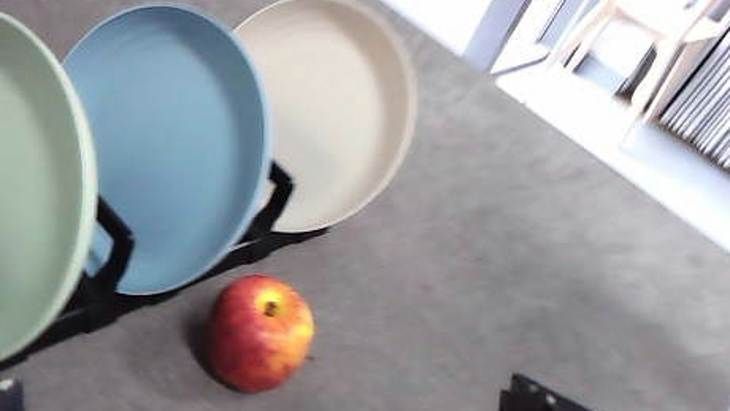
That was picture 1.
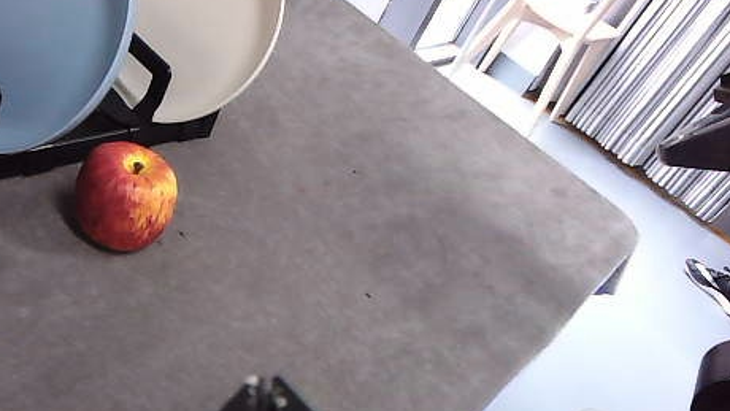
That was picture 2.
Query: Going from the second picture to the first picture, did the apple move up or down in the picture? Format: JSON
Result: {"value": "down"}
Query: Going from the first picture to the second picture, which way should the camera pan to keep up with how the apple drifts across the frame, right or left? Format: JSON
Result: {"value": "left"}
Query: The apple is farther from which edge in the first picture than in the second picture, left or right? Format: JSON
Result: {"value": "left"}
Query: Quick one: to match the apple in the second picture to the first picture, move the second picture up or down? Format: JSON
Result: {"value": "down"}
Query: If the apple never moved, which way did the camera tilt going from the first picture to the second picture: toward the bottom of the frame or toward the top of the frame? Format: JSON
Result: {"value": "toward the bottom of the frame"}
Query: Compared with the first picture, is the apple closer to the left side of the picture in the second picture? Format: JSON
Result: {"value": "yes"}
